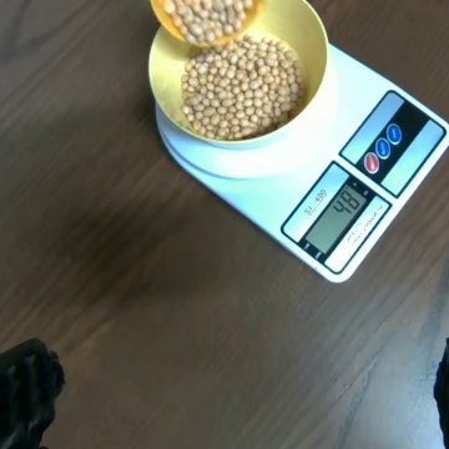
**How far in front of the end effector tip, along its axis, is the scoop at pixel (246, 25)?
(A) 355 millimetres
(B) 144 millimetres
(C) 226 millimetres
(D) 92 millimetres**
C

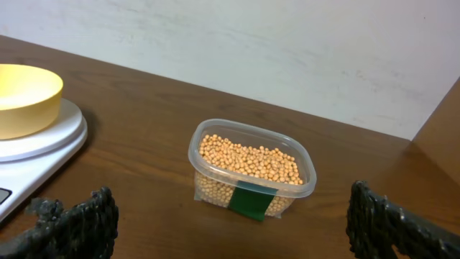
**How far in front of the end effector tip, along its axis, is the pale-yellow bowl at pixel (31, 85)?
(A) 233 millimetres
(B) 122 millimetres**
A

